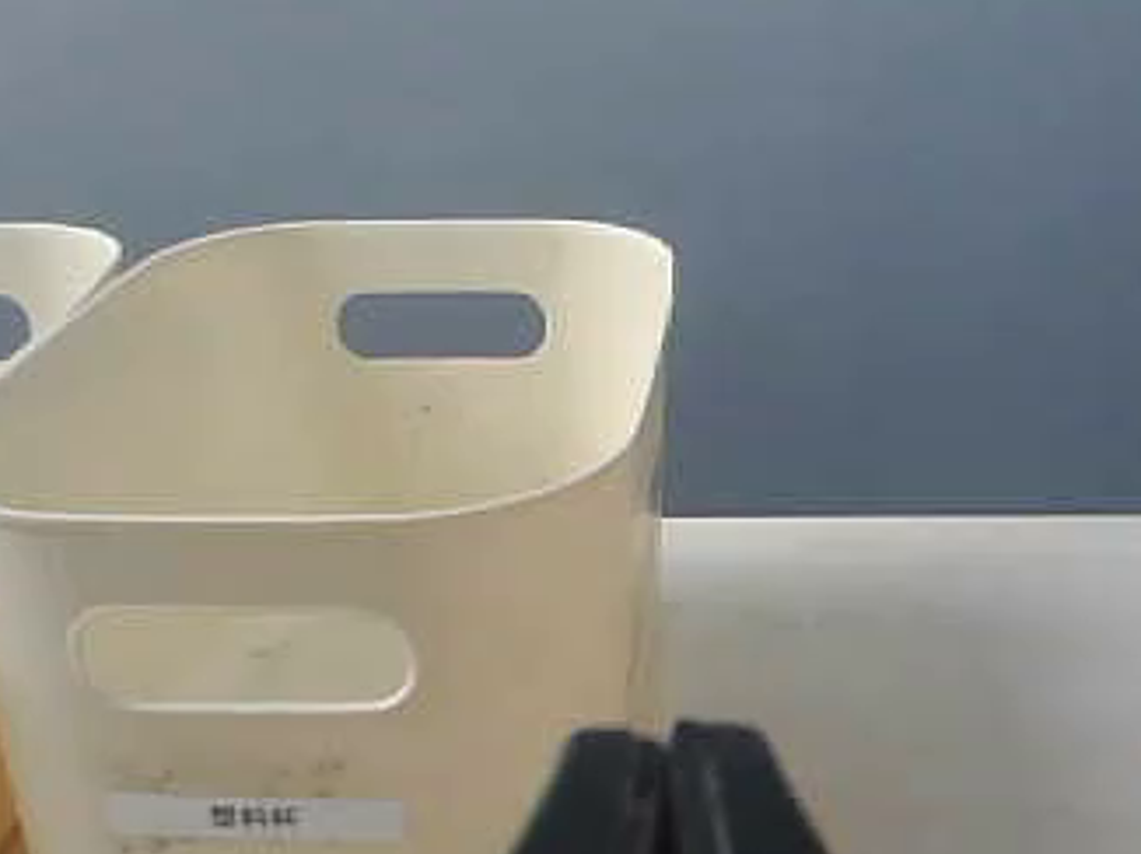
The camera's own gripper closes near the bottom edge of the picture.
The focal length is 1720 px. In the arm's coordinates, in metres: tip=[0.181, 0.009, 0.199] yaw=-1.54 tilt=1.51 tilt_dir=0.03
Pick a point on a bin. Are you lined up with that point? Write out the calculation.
Bin: at (306, 586)
Spot straight below the gripper: below the picture
Gap right in the picture ≈ -0.084 m
Gap up in the picture ≈ 0.240 m
Picture right, in the arm's axes = (cos(yaw), sin(yaw)) = (cos(-1.54), sin(-1.54)) = (0.031, -1.000)
Picture up, in the arm's axes = (-sin(yaw), cos(yaw)) = (1.000, 0.031)
Move = gap right × picture right + gap up × picture up = -0.084 × (0.031, -1.000) + 0.240 × (1.000, 0.031) = (0.237, 0.091) m
New position = tip + move = (0.181, 0.009) + (0.237, 0.091) = (0.418, 0.100) m
Length of the move = √(0.237² + 0.091²) = 0.254 m
Lined up (within 0.02 m)? 0.254 ≥ 0.02, so no
